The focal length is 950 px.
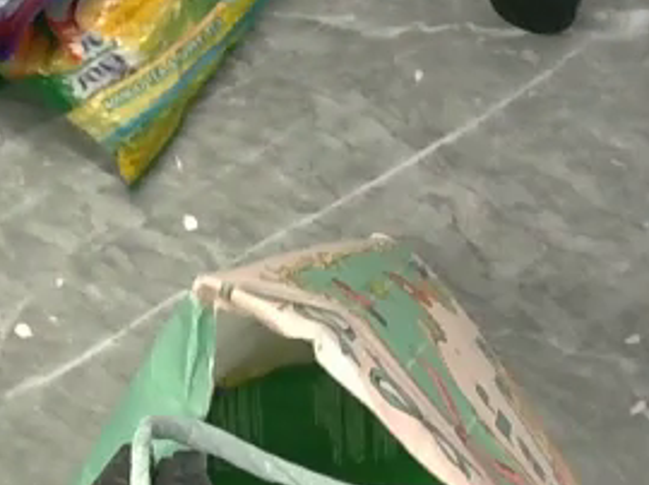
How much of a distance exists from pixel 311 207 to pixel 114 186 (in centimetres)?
9.5

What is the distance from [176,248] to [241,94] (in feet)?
0.27

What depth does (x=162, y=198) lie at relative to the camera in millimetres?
454

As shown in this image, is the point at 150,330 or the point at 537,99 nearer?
the point at 150,330

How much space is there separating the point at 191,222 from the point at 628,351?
215 mm

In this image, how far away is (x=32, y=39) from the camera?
423 millimetres

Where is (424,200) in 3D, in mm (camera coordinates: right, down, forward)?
(46, -19, 466)

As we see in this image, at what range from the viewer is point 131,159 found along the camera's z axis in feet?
1.43

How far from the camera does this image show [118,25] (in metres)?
0.43

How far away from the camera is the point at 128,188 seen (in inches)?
17.83

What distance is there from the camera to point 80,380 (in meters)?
0.43

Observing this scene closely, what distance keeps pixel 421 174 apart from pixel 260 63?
9.4 centimetres

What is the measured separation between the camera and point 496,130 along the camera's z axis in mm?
476

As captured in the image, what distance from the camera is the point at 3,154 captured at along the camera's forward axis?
450 millimetres

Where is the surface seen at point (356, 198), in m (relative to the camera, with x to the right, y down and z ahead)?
(0.014, -0.020, 0.463)

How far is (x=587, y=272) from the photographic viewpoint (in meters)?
0.47

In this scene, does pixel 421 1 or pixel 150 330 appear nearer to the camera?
pixel 150 330

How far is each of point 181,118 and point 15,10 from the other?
0.308 feet

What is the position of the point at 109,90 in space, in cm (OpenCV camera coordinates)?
(-9.8, -6.9, 42.7)

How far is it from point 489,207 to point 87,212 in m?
0.19
